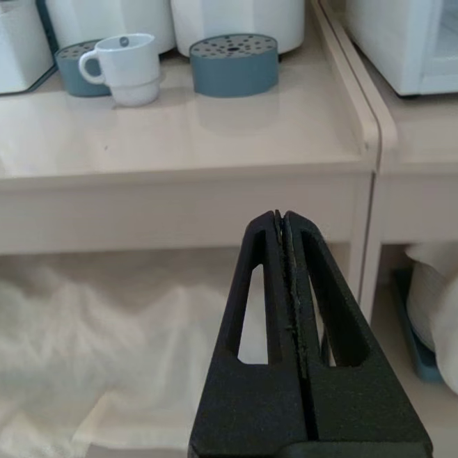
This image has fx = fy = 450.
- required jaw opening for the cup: 9.6 cm.
